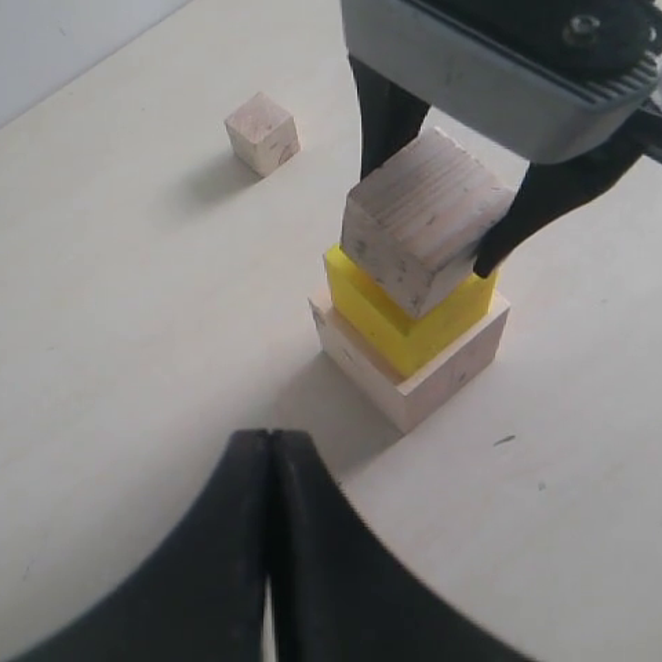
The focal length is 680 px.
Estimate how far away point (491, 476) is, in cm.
40.9
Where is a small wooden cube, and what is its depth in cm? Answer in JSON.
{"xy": [261, 130], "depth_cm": 51.2}
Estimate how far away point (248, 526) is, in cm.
8.5
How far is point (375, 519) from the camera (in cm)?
41.0
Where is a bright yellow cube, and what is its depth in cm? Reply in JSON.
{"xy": [407, 341], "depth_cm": 31.7}
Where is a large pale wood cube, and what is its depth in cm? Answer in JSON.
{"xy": [417, 219], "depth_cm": 27.4}
